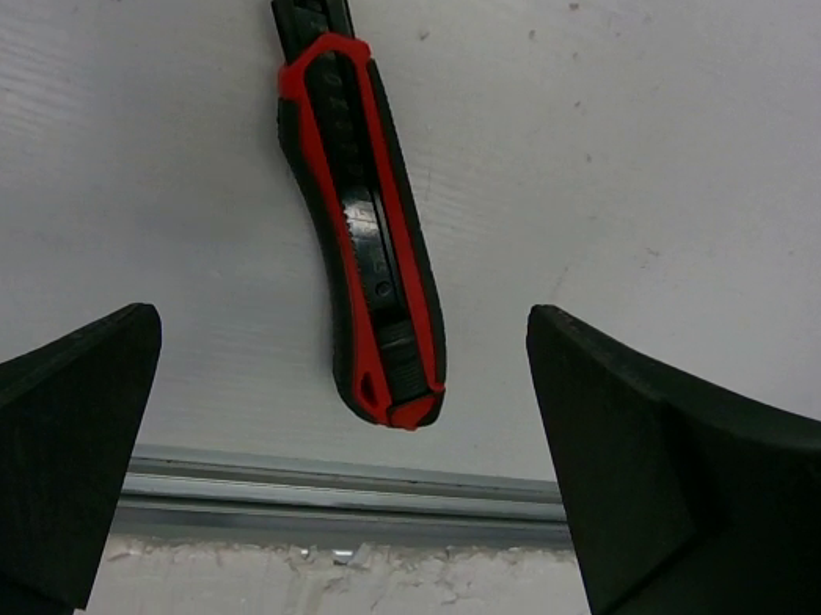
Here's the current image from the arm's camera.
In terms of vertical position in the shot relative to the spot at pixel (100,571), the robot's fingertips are further up.
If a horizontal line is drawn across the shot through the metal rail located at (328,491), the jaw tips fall above it.
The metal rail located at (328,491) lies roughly 13 centimeters from the fingertips.
